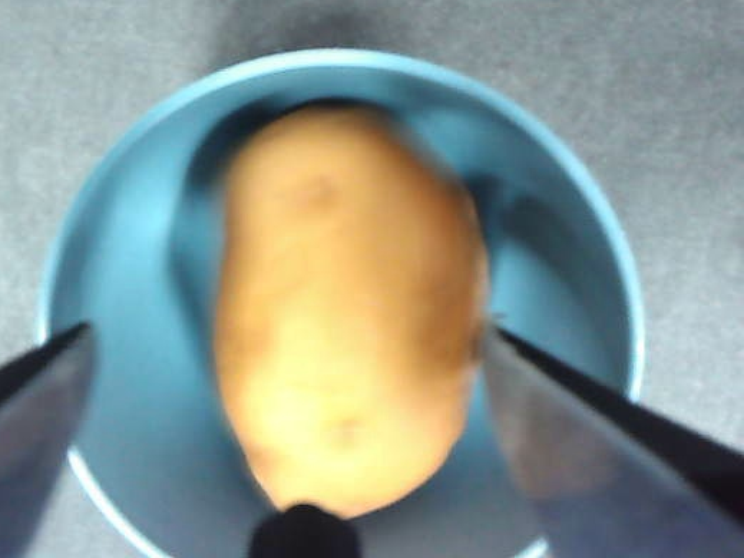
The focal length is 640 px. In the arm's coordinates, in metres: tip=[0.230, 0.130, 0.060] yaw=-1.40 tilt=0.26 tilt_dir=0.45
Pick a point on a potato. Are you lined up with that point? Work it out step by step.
Potato: pixel (346, 322)
Where the gripper would land: (295, 336)
Offset right in the image ≈ 0.010 m
Offset up in the image ≈ 0.006 m
Image right, in the arm's axes = (cos(yaw), sin(yaw)) = (cos(-1.40), sin(-1.40)) = (0.170, -0.985)
Image up, in the arm's axes = (-sin(yaw), cos(yaw)) = (0.985, 0.170)
Move = offset right * image right + offset up * image up = 0.010 * (0.170, -0.985) + 0.006 * (0.985, 0.170) = (0.008, -0.009) m
Target = tip + move = (0.230, 0.130) + (0.008, -0.009) = (0.238, 0.121) m
Distance to move = sqrt(0.008^2 + (-0.009)^2) = 0.012 m
Lined up (within 0.02 m)? 0.012 < 0.02, so yes
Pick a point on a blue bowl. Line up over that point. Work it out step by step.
Blue bowl: pixel (135, 286)
Where the gripper would land: (295, 336)
Offset right in the image ≈ -0.041 m
Offset up in the image ≈ 0.004 m
Image right, in the arm's axes = (cos(yaw), sin(yaw)) = (cos(-1.40), sin(-1.40)) = (0.170, -0.985)
Image up, in the arm's axes = (-sin(yaw), cos(yaw)) = (0.985, 0.170)
Move = offset right * image right + offset up * image up = -0.041 * (0.170, -0.985) + 0.004 * (0.985, 0.170) = (-0.003, 0.041) m
Target = tip + move = (0.230, 0.130) + (-0.003, 0.041) = (0.227, 0.171) m
Distance to move = sqrt((-0.003)^2 + 0.041^2) = 0.041 m
Lined up to begin with (within 0.02 m)? 0.041 >= 0.02, so no
